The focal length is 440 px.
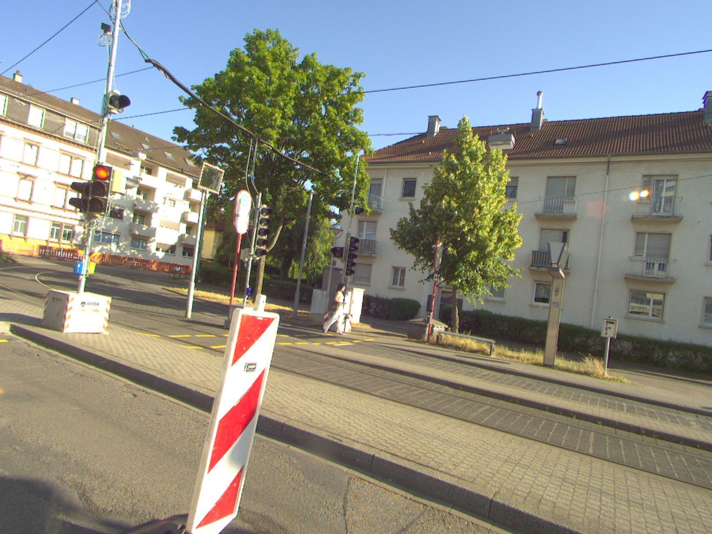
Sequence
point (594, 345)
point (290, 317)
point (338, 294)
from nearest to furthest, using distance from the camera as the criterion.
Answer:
point (338, 294) < point (290, 317) < point (594, 345)

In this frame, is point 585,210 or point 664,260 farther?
point 585,210

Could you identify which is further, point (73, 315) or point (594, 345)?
point (594, 345)

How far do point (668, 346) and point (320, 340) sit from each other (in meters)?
15.0

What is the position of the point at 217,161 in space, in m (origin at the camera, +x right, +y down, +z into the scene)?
(-6.62, -4.85, 21.16)

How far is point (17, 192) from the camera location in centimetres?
4097

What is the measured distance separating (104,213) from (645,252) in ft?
79.7

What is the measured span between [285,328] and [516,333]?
1238 cm

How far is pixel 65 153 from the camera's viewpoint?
4401cm

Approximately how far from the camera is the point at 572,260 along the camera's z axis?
78.9 ft

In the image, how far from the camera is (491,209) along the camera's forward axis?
1361 centimetres

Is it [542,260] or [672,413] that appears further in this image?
[542,260]

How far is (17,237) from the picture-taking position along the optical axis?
1615 inches

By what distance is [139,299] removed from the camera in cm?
1672

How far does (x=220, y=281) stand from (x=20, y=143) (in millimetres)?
26078

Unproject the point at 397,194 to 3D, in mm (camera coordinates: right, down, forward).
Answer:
(2803, -4713, 29791)

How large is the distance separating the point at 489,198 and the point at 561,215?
12.7 meters

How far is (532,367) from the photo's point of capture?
12508 mm

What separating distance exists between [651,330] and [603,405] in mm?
16243

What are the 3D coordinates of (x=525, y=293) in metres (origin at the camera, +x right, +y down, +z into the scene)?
(9.68, 1.49, 25.01)

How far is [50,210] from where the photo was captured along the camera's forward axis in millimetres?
43243

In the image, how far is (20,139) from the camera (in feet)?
134

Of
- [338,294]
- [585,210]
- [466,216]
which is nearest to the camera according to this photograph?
[466,216]
